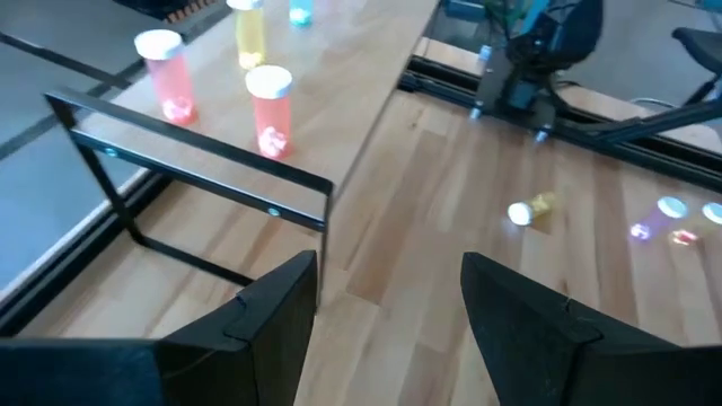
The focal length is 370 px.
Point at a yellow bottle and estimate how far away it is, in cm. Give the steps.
Location: (254, 26)
Edge pixels: (235, 35), (263, 33)
Apparent size = sqrt((263 - 235)^2 + (35 - 33)^2) = 28 px
Physical size ≈ 2.3 cm
Depth = focal length * physical size / apparent size = 370 * 2.3 / 28 = 30.4 cm
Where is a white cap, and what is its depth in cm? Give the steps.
Location: (269, 79)
Edge pixels: (246, 82), (291, 82)
Apparent size = 291 - 246 = 45 px
Physical size ≈ 2.7 cm
Depth = focal length * physical size / apparent size = 370 * 2.7 / 45 = 22.2 cm
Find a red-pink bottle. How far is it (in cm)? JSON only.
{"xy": [159, 43], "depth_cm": 23.6}
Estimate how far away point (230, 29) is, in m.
0.37
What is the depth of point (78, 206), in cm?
130.6
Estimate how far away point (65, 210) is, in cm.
129.0
